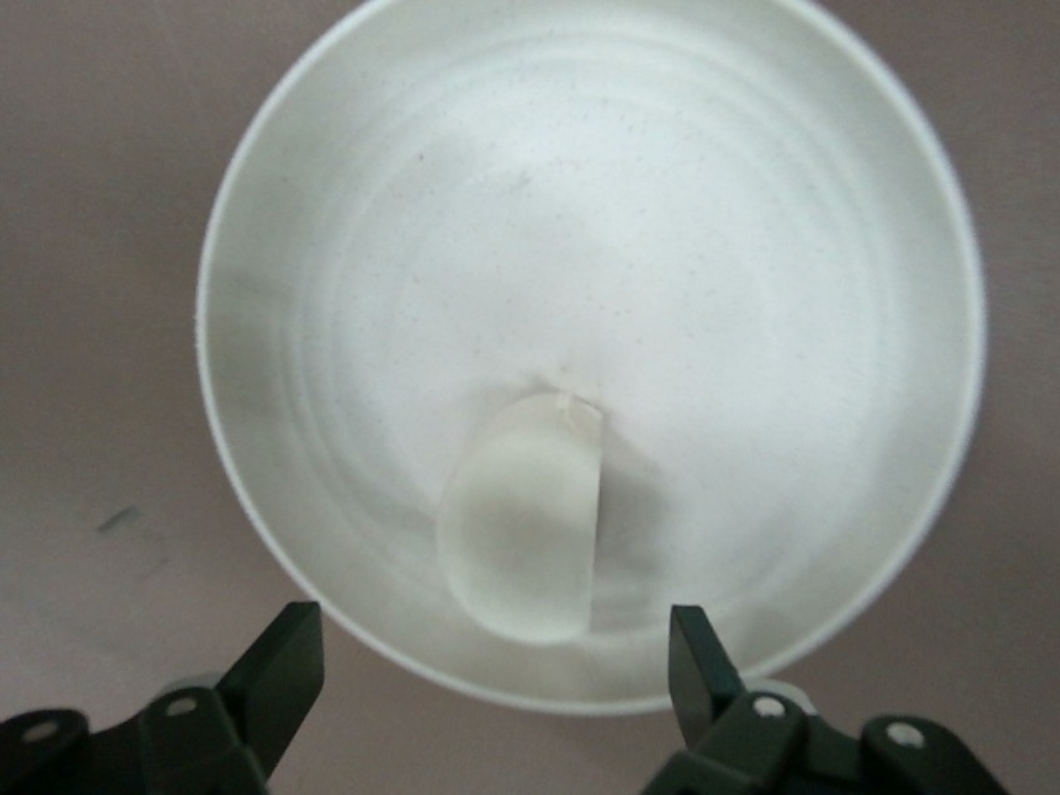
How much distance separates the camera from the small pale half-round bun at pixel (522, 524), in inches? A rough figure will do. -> approx. 6 inches
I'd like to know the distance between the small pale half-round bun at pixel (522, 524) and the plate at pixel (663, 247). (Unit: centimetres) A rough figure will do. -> approx. 8 centimetres
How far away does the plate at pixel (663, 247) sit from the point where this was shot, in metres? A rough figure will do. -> approx. 0.17 metres
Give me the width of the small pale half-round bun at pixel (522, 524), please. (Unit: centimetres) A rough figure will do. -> approx. 4 centimetres
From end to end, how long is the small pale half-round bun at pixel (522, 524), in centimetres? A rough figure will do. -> approx. 7 centimetres
